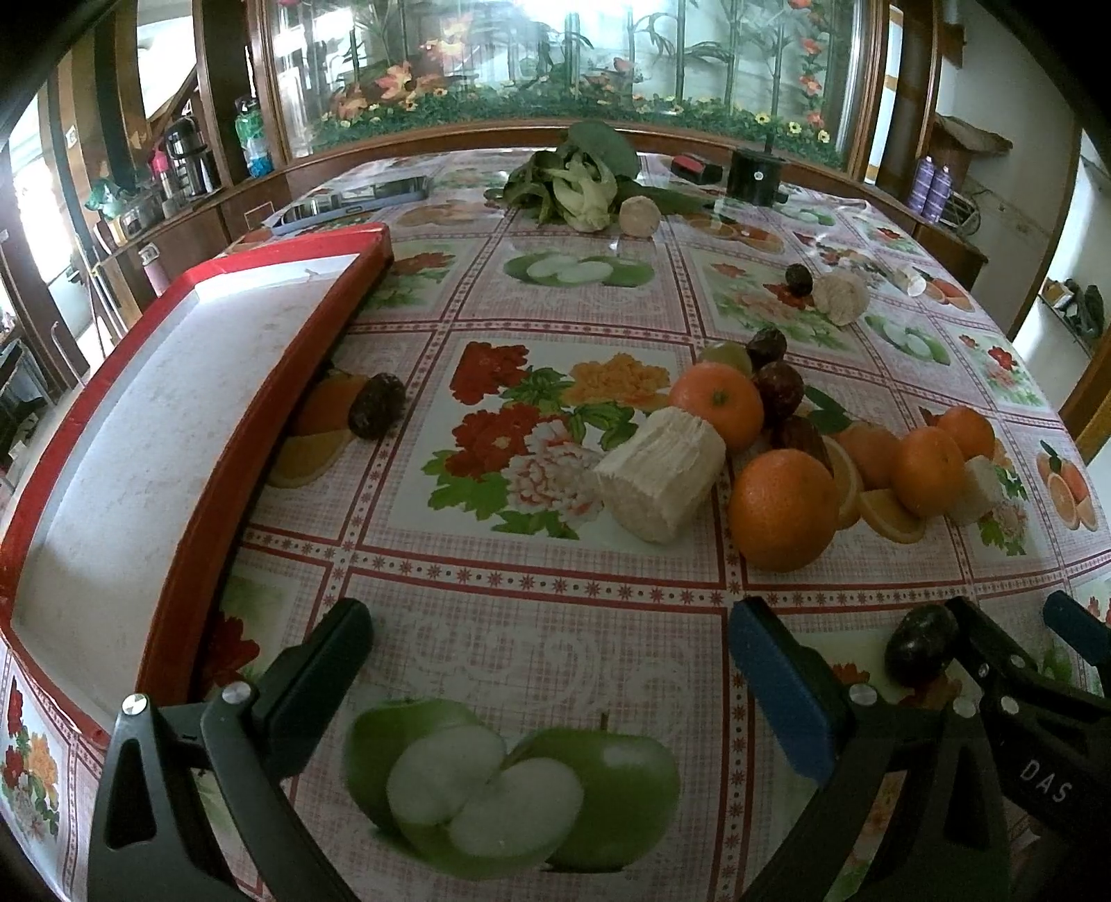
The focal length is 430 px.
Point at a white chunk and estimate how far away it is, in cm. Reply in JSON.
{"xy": [653, 480], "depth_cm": 10.8}
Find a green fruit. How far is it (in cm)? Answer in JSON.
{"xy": [383, 730], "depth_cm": 9.1}
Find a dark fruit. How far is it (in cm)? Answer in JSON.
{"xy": [376, 409], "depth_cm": 14.4}
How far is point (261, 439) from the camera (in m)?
0.130
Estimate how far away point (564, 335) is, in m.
0.186
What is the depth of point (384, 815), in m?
0.077
